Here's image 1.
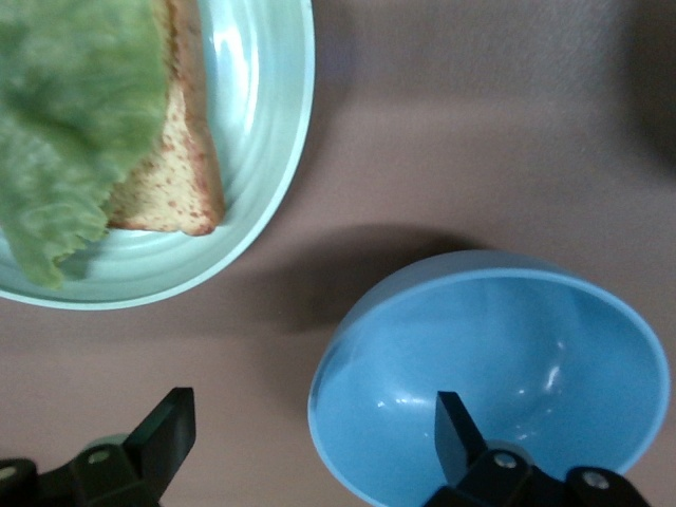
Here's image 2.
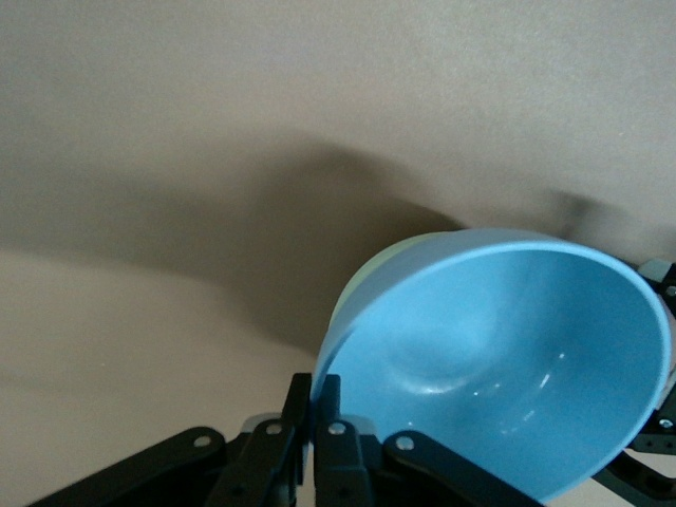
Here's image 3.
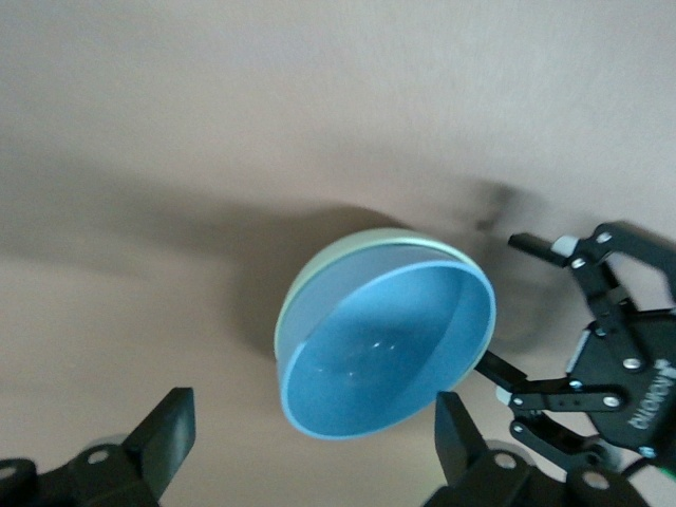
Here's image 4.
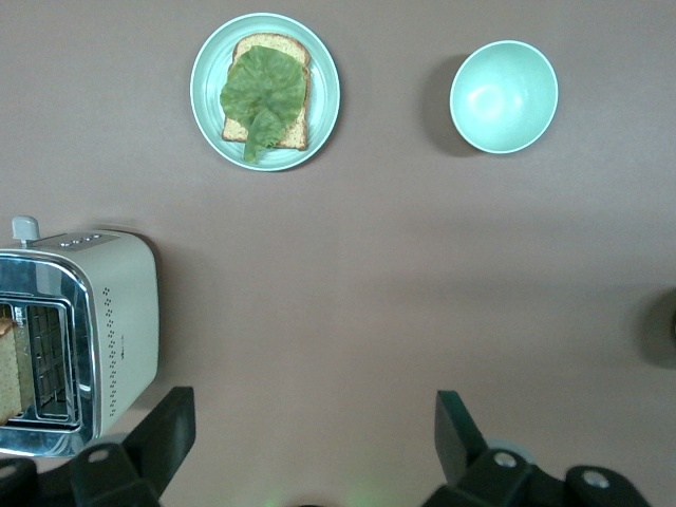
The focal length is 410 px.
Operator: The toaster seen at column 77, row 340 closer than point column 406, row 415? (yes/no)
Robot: yes
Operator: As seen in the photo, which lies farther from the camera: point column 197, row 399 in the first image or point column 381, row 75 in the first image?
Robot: point column 197, row 399 in the first image
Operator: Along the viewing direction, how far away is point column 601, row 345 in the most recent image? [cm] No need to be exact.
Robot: 63cm.
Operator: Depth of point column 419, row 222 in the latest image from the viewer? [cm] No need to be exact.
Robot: I'd estimate 60cm.
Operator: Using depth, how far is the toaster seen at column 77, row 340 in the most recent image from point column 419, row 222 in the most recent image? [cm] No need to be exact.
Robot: approx 46cm
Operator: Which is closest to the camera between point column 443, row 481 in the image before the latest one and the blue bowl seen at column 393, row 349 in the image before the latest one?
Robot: the blue bowl seen at column 393, row 349 in the image before the latest one
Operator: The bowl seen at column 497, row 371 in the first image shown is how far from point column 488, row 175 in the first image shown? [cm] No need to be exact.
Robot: Somewhere around 10cm.
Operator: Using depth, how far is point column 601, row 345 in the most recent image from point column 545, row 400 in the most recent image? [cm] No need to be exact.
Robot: About 12cm.
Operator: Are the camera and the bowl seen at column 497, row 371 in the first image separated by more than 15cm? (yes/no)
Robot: yes
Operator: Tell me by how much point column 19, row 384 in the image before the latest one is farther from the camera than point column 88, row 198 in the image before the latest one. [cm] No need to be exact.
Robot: Approximately 5cm.
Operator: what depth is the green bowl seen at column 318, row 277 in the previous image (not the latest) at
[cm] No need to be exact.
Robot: Close to 21cm.
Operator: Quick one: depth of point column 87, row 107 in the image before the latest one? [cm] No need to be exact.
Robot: It's roughly 21cm from the lens.
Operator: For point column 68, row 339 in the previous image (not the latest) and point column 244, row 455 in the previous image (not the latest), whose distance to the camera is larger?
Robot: Probably point column 244, row 455 in the previous image (not the latest).
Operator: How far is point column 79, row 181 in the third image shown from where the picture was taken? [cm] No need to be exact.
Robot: 23cm, roughly.
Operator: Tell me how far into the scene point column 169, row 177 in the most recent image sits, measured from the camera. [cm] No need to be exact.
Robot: The depth is 59cm.
